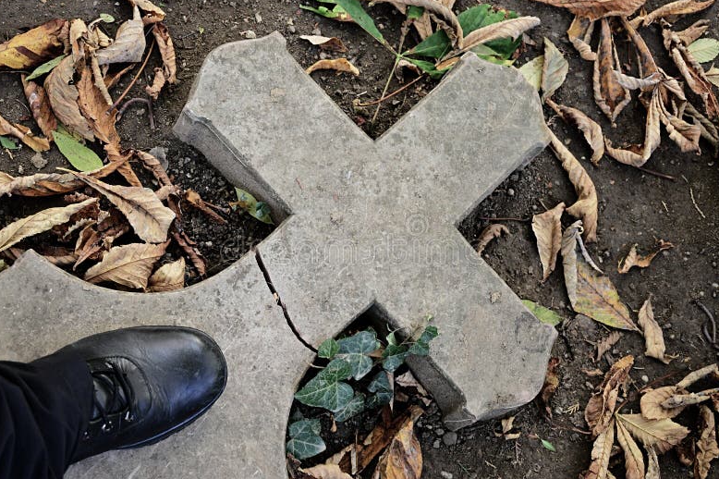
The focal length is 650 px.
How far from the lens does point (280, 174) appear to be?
2152 mm

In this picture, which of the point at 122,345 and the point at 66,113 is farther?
the point at 66,113

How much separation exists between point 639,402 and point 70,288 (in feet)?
6.69

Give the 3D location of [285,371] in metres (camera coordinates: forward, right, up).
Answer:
(2.03, -0.23, -0.41)

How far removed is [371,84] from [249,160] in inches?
26.9

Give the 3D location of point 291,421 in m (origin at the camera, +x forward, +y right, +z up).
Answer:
(2.13, -0.22, -0.60)

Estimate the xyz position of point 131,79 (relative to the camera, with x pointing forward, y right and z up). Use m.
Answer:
(2.38, -0.84, 0.59)

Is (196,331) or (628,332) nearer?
(196,331)

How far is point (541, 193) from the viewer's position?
2574mm

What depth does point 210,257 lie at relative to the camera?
2.29 m

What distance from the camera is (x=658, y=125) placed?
266 centimetres

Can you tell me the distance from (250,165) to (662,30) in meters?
1.95

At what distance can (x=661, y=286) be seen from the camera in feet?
8.46

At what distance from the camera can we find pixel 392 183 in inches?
87.3

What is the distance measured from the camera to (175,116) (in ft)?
7.81

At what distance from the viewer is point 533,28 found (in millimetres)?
2735

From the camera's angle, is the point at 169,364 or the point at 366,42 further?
the point at 366,42

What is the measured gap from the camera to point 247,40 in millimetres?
2278

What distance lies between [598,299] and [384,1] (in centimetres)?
141

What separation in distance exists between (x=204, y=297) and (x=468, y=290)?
868 millimetres

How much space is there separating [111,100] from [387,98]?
1.02 m
